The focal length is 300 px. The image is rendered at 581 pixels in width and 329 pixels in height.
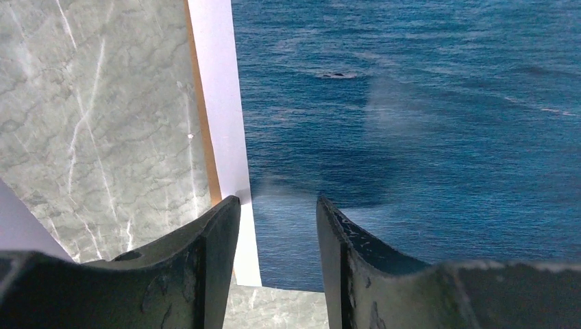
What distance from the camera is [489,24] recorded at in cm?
10.6

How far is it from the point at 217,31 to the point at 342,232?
9.1cm

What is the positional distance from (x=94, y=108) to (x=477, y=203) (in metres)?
0.191

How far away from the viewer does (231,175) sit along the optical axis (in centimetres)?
15.1

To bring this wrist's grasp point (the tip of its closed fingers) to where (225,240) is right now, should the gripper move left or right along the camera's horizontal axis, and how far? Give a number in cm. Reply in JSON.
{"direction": "left", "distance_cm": 1.9}

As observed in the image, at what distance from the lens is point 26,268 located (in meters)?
0.033

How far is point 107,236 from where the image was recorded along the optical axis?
0.186 metres

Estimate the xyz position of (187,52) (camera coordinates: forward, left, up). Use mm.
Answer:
(125, 43, 48)

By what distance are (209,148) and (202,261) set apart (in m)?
0.071

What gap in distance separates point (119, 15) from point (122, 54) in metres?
0.016

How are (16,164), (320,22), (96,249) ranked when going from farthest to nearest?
(96,249) > (16,164) > (320,22)

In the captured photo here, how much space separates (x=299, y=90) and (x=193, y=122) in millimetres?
54

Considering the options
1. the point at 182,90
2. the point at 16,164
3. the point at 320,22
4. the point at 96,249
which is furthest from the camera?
the point at 96,249

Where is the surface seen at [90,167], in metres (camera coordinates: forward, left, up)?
(0.161, 0.110, -0.001)

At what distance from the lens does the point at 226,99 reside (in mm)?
131

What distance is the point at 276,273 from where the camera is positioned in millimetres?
181

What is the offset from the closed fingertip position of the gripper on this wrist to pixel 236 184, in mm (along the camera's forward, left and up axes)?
(4, 21, 8)

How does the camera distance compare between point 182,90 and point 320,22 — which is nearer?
point 320,22

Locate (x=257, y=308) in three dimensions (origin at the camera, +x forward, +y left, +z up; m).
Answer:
(0.204, 0.022, -0.098)

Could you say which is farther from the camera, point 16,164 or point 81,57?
point 16,164

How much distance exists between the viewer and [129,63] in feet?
0.427

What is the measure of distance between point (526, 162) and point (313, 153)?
9.3 cm

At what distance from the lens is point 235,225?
138 millimetres

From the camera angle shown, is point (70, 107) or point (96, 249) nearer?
point (70, 107)

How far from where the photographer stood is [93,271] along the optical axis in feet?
0.132

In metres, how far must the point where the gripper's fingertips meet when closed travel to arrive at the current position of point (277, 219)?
0.016

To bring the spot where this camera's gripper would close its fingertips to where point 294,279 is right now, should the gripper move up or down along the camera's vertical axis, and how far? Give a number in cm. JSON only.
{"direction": "down", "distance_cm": 5.2}
